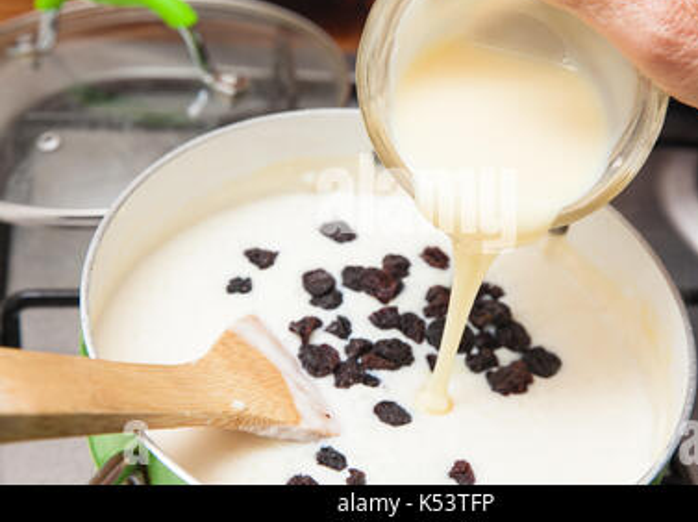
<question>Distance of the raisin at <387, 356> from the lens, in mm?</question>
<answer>405 mm</answer>
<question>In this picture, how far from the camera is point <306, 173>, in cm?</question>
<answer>46.2 cm</answer>
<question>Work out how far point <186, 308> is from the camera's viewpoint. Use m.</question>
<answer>0.416 m</answer>
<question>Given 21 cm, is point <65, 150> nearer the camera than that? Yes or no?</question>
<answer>No</answer>
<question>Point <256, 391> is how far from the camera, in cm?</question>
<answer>37.4 cm</answer>
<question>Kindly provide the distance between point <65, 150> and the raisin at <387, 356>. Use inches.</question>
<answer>6.6 in</answer>
